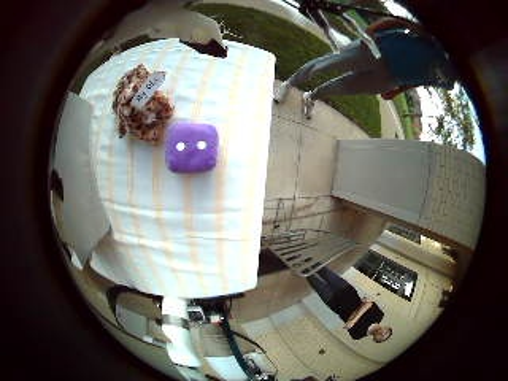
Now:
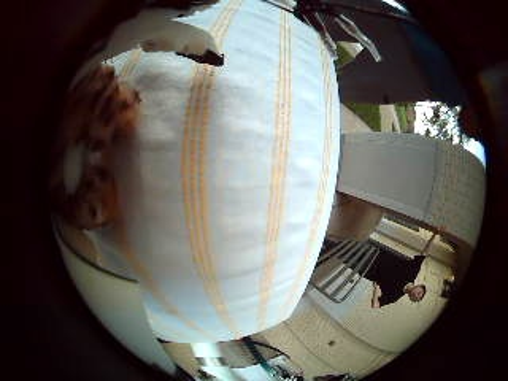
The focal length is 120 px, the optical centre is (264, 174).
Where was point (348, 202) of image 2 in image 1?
[344, 208]
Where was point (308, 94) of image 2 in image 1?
[245, 100]
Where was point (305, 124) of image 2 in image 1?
[241, 114]
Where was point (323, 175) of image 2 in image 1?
[254, 139]
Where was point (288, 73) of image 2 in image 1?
[234, 93]
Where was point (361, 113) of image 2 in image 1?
[359, 121]
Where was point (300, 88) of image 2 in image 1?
[240, 98]
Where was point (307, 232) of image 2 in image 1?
[245, 171]
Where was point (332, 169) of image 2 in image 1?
[262, 137]
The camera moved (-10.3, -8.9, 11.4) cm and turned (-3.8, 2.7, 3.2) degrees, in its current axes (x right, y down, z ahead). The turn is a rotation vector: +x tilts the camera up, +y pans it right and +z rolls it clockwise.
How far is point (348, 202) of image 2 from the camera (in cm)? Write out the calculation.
Same point in image 1: (344, 208)
Lens distortion: too large to triangulate
Estimated depth ≈ 175.7 cm
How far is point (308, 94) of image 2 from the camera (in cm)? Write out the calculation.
Same point in image 1: (245, 100)
Lens distortion: too large to triangulate
Estimated depth ≈ 9.9 cm
